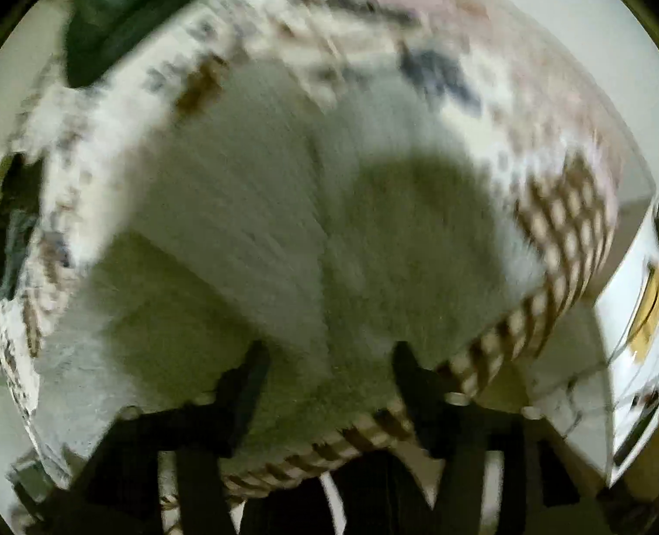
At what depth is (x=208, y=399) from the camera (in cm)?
7.6

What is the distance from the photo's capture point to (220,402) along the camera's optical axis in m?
0.07

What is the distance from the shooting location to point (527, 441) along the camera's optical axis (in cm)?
4.8

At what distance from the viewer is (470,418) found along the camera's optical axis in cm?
6.1

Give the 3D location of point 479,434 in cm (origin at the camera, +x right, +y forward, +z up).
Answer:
(4.2, 5.4, -4.6)

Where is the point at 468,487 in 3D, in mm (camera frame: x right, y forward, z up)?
(32, 38, -49)

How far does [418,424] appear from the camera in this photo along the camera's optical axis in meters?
0.07

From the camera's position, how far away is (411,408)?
8.0 cm

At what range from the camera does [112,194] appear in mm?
204

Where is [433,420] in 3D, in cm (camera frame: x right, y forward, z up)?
(3.2, 6.8, -4.7)

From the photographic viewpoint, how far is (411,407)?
80 millimetres

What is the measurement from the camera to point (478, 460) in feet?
0.15
